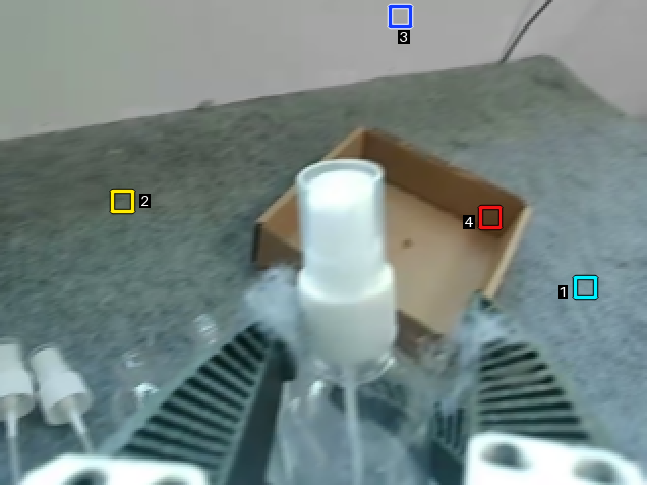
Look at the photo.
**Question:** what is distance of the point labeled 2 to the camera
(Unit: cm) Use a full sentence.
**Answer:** Relative to the camera, the point labeled 2 sits at a depth of 38.6cm.

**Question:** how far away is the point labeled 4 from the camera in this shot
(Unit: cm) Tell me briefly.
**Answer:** The depth of the point labeled 4 is 41.5cm.

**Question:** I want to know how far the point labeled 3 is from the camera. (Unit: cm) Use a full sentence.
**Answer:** The estimated depth of the point labeled 3 from the camera is 52.6cm.

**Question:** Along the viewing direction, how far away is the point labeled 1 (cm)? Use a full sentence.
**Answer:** By my estimate, the point labeled 1 is 40.1cm from the camera.

